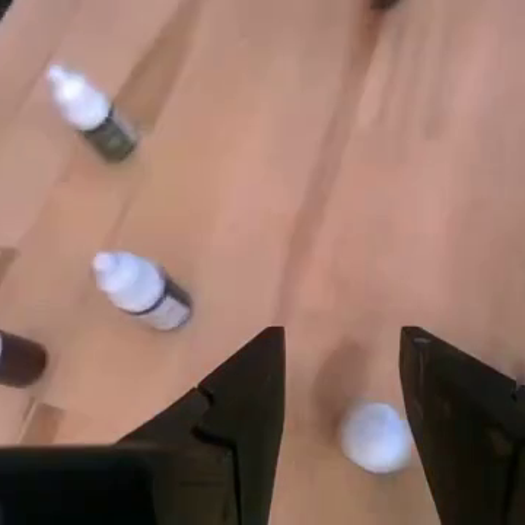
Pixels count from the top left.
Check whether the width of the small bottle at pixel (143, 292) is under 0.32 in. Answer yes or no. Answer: no
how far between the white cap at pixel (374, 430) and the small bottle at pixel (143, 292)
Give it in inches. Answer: 3.5
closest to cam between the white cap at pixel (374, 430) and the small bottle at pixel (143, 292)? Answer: white cap
